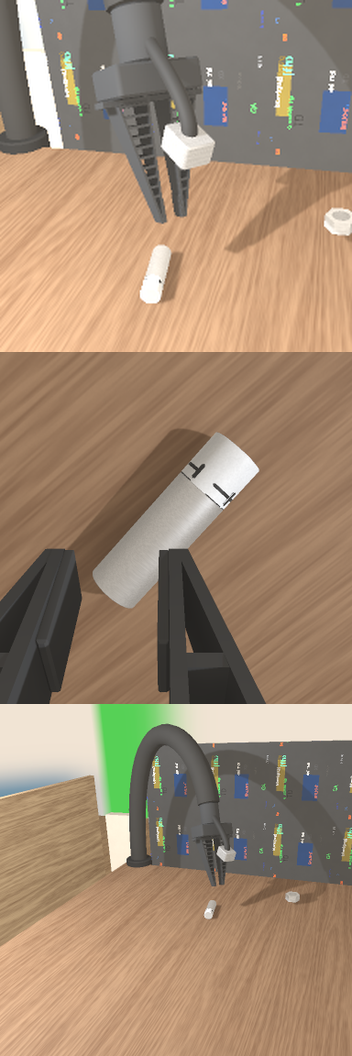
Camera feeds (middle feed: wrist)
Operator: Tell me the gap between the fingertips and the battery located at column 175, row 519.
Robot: Something like 2.3 in.
